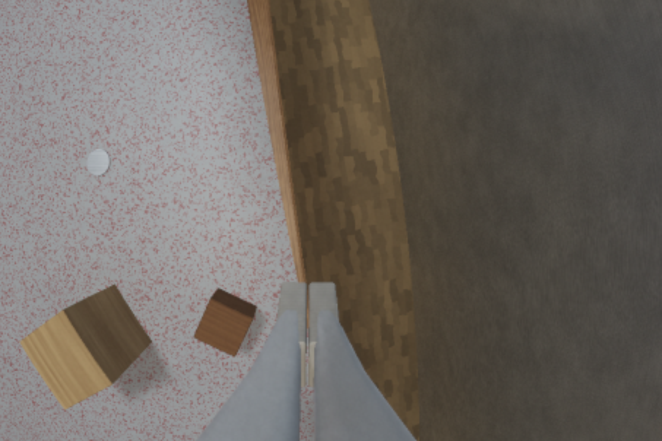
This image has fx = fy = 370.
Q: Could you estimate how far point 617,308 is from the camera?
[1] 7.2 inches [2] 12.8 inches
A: 2
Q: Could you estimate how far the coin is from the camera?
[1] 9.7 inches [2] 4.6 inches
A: 1
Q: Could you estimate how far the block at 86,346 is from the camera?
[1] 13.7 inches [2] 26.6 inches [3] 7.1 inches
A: 3
